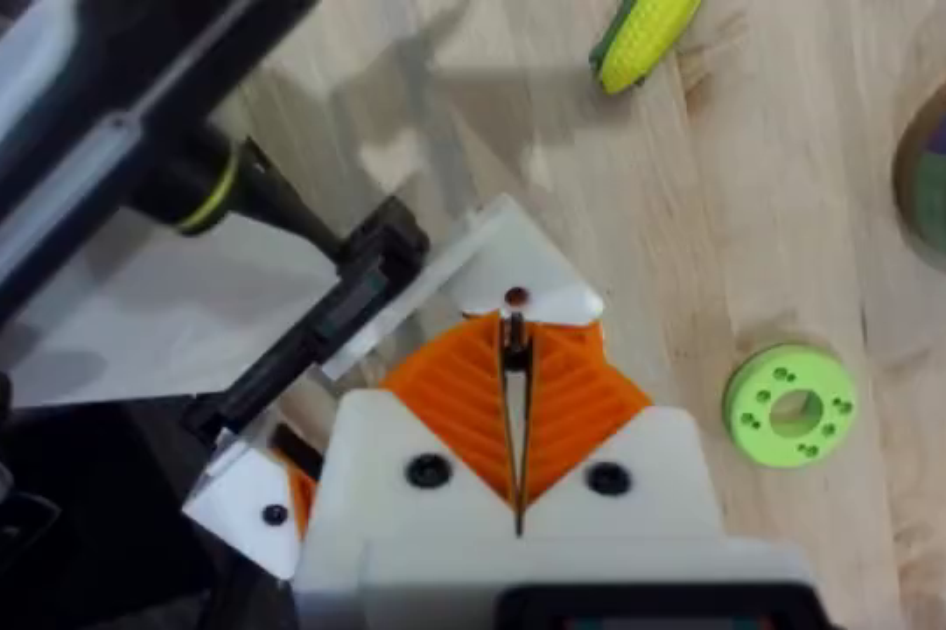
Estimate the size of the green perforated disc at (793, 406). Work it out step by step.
Real size ≈ 9.2 cm
Endpoints: (724, 406), (855, 406)
Apparent size = 855 - 724 = 131 px
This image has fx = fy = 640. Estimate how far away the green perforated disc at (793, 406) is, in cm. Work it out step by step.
Distance from the camera = focal length · real size / apparent size = 640 · 9.2 / 131 = 44.9 cm
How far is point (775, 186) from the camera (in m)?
0.412
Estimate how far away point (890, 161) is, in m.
0.414
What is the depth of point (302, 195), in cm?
39.1
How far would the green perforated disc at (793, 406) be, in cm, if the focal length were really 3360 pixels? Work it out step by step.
Distance from the camera = focal length · real size / apparent size = 3360 · 9.2 / 131 = 236.0 cm
